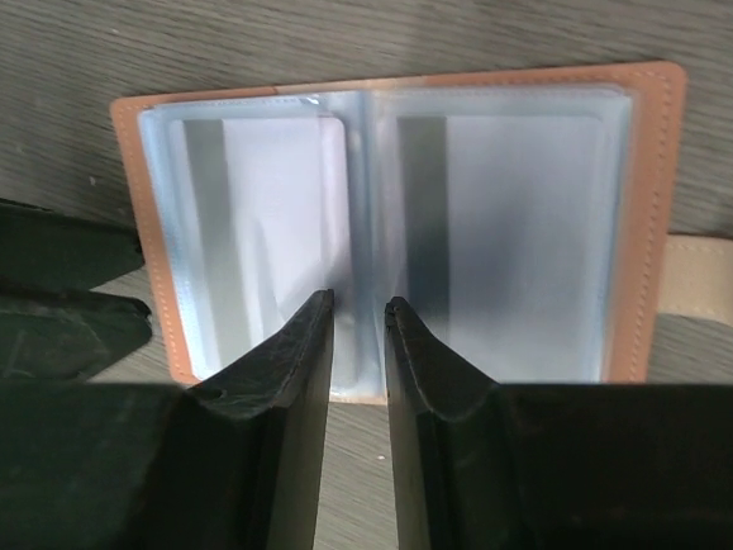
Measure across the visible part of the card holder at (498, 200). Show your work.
Actual span ~ 15.9 cm
Edge pixels: (147, 257), (666, 220)
Span in the image = sqrt((666 - 147)**2 + (257 - 220)**2) = 520 px
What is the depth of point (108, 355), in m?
0.14
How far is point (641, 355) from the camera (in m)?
0.14
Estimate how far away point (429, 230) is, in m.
0.14
